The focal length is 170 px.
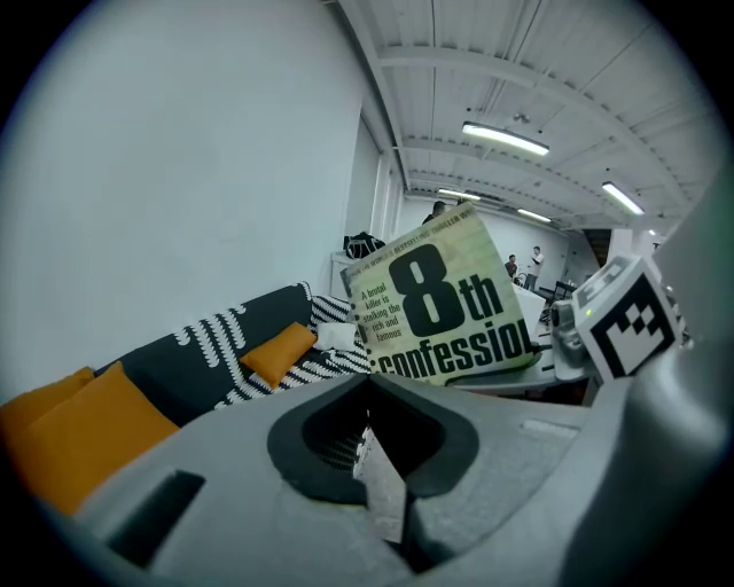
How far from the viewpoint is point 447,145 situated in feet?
7.953

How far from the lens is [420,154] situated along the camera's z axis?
10.165 ft

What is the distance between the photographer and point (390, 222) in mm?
4261

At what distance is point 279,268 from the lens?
2.975 feet

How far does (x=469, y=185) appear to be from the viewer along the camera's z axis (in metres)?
3.845

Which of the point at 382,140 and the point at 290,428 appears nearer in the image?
the point at 290,428

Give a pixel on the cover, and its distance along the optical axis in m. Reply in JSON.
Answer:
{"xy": [442, 308], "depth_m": 0.152}

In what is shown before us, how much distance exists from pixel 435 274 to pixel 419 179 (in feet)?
17.043

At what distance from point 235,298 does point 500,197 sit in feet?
20.546

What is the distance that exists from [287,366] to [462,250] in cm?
79.4

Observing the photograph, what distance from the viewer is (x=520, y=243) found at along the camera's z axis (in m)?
4.272

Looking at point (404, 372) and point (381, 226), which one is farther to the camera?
point (381, 226)

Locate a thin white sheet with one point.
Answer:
(382,487)

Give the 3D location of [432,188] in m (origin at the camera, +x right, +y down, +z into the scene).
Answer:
(1.937, -3.052, 4.562)

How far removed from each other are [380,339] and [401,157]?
13.255 feet

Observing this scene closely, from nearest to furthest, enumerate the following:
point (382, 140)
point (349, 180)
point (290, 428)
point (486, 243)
point (290, 428) → point (486, 243) → point (349, 180) → point (382, 140)

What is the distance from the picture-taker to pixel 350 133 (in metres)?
1.248

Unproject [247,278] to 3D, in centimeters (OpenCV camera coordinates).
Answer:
(-55.9, -5.8, 70.6)

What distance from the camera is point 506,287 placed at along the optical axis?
12.2cm
